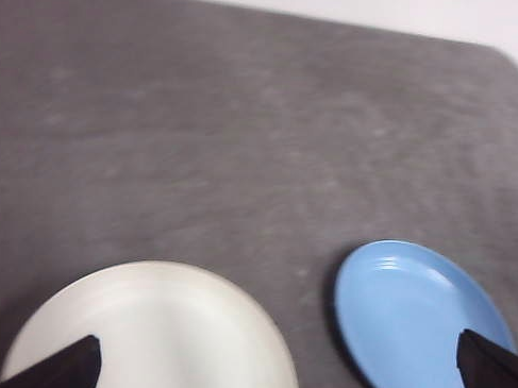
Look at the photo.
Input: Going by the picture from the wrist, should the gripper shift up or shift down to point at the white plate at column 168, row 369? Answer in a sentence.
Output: Nudge it down.
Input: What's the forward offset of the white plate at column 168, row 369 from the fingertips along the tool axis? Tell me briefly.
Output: Estimated 8.2 inches.
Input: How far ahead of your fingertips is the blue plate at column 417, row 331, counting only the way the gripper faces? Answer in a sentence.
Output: It's 12.4 inches.
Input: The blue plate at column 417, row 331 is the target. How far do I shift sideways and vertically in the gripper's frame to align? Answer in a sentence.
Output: Shift 5.3 inches to the right and 7.7 inches down.
